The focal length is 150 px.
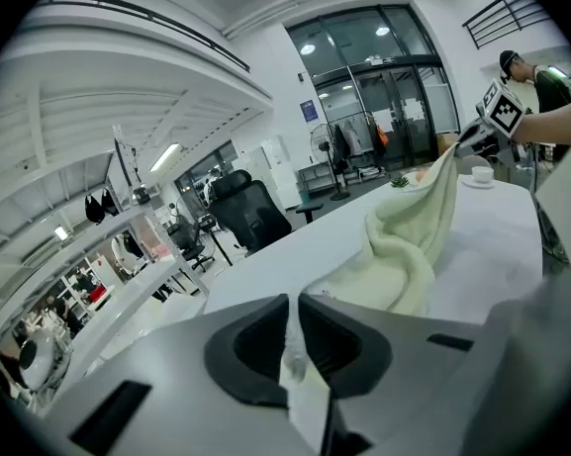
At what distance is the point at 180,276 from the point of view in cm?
300.2

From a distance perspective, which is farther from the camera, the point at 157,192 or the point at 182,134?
the point at 157,192

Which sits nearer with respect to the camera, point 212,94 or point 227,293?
point 227,293

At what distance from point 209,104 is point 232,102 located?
505 millimetres

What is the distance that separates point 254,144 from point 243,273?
143.83 inches

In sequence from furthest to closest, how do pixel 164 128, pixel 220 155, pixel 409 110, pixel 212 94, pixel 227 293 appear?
1. pixel 220 155
2. pixel 409 110
3. pixel 164 128
4. pixel 212 94
5. pixel 227 293

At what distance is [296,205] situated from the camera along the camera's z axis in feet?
11.28

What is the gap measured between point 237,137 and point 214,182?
312.1 cm

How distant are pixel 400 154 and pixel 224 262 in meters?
4.60

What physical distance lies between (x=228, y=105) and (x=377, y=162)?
3498 millimetres

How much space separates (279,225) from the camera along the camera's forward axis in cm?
124.8

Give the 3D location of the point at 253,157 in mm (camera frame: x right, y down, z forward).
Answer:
(-733, -1612, 3183)

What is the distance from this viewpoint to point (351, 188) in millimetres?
3028

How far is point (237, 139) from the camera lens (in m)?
3.38

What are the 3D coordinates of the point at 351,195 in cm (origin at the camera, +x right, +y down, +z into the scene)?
(129.1, -63.5, 270.9)

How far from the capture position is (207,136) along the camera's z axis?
11.086ft

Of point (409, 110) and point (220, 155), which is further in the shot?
point (220, 155)

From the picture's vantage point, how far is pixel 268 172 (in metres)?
3.26

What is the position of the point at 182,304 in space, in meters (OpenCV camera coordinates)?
(-0.842, 0.628, 1.010)

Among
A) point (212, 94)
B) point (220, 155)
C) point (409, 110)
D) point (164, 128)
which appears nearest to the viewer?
point (212, 94)

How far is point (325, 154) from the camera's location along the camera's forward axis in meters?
3.02

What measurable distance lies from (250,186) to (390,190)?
99.0cm

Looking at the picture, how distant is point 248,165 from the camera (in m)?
3.29
